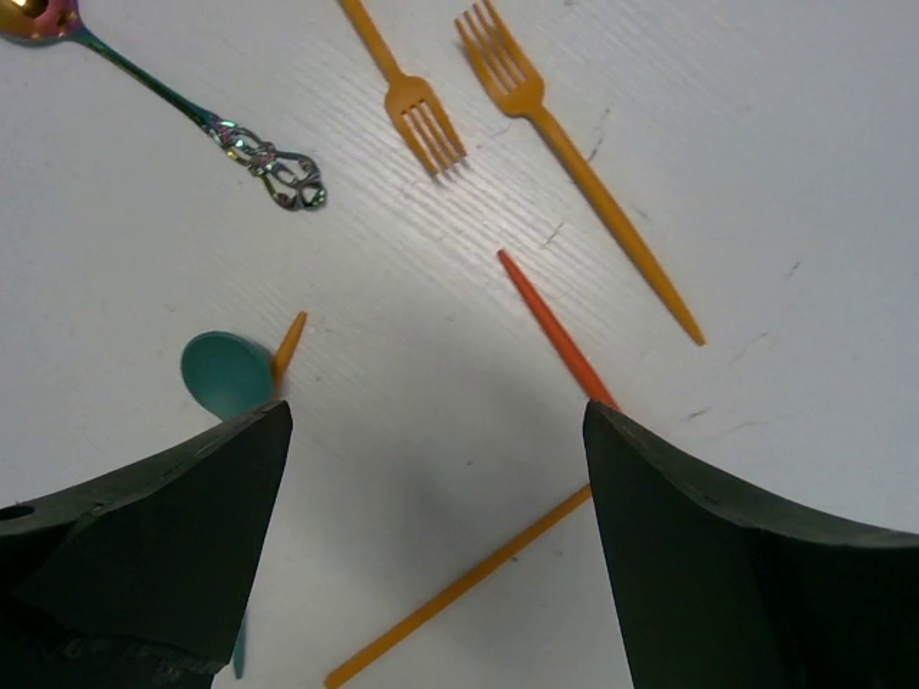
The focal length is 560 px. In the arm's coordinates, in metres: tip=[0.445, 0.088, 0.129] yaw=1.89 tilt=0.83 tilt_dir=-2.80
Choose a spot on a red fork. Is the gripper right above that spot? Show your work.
Red fork: at (553, 327)
Going straight down, the gripper lands at: (452, 374)
Offset right in the picture ≈ 0.046 m
Offset up in the picture ≈ 0.023 m
Picture right, in the arm's axes = (cos(yaw), sin(yaw)) = (cos(1.89), sin(1.89)) = (-0.314, 0.949)
Picture up, in the arm's axes = (-sin(yaw), cos(yaw)) = (-0.949, -0.314)
Move = offset right × picture right + offset up × picture up = 0.046 × (-0.314, 0.949) + 0.023 × (-0.949, -0.314) = (-0.036, 0.036) m
New position = tip + move = (0.445, 0.088) + (-0.036, 0.036) = (0.409, 0.124) m
Distance to move = √((-0.036)² + 0.036²) = 0.051 m
Lined up (within 0.02 m)? 0.051 ≥ 0.02, so no
